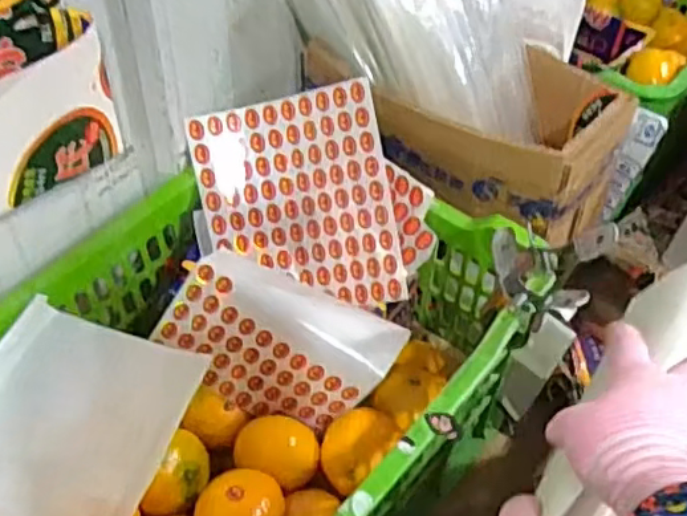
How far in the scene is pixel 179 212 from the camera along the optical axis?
0.68 metres

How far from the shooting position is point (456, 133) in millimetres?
656

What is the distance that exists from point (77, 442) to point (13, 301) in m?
0.12

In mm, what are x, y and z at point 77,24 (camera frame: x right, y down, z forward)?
(-169, -149, 509)

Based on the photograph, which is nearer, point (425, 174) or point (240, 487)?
point (240, 487)

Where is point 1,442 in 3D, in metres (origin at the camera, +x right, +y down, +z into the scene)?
(-0.237, 0.129, 0.549)

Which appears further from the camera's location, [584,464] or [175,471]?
[175,471]

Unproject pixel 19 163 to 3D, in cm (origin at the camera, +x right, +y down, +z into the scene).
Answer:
(-21.3, -6.2, 52.6)

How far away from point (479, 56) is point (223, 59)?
8.49 inches

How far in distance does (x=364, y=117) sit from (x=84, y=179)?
227 mm

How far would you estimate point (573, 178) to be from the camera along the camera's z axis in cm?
63.4

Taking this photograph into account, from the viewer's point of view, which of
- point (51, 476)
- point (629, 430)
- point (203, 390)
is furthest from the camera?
point (203, 390)

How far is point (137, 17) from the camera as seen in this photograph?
0.56m

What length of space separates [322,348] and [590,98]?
0.34 meters

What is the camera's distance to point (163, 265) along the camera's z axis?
2.257 ft

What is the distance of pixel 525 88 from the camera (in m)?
0.71

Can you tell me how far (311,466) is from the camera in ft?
1.97

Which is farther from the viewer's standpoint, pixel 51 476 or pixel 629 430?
pixel 51 476

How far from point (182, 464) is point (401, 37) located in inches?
14.80

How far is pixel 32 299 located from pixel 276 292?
17.7 cm

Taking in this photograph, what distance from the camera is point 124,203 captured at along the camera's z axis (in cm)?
65.9

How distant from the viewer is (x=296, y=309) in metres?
0.60

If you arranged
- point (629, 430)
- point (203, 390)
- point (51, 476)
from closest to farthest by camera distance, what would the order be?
point (629, 430) → point (51, 476) → point (203, 390)
